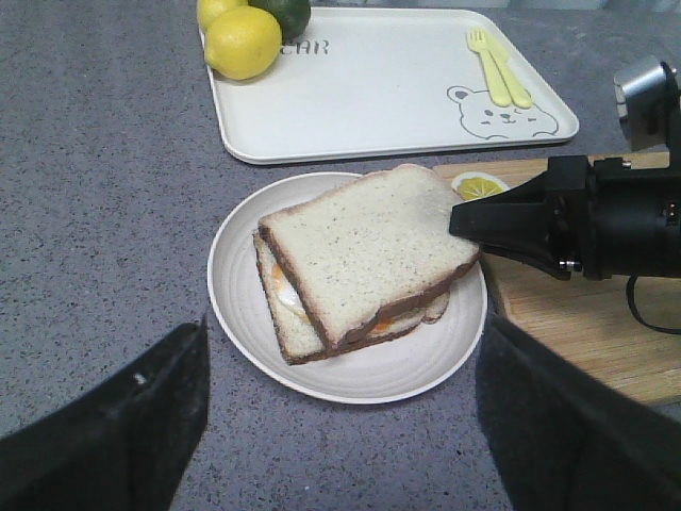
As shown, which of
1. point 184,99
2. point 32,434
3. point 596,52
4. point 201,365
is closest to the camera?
point 32,434

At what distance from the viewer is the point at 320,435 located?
1.038ft

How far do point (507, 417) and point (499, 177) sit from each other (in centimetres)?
41.5

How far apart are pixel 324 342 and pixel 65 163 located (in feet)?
0.88

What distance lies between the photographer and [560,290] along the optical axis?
1.318 feet

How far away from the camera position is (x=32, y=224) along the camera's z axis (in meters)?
0.39

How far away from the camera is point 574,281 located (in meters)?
0.41

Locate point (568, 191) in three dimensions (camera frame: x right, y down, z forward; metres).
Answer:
(0.119, -0.021, 0.275)

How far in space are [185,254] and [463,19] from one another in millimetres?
511

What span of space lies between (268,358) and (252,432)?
1.78 inches

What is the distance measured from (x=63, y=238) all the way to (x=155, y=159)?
0.342ft

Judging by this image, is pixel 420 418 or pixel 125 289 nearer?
pixel 420 418

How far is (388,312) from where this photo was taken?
342mm

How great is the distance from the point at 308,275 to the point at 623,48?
0.62 metres

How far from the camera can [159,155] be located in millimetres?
451

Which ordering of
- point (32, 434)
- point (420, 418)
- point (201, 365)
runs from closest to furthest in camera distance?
1. point (32, 434)
2. point (201, 365)
3. point (420, 418)

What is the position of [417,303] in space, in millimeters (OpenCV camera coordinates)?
(52, 49, 355)

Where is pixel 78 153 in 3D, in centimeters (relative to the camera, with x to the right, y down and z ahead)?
(-22.0, -6.5, 43.9)

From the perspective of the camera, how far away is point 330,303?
0.34 metres

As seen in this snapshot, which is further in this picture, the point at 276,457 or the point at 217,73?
the point at 217,73

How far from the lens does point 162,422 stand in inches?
3.31

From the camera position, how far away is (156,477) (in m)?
0.08

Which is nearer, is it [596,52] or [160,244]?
[160,244]
